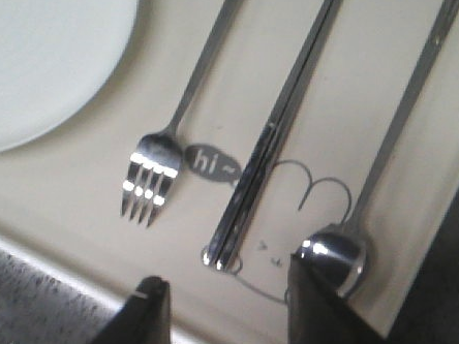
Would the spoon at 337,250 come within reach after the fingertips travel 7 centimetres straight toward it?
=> no
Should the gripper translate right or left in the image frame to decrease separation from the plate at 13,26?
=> left
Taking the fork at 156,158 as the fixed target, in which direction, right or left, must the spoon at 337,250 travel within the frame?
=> left
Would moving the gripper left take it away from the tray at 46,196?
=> no
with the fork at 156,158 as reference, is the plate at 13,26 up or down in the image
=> up
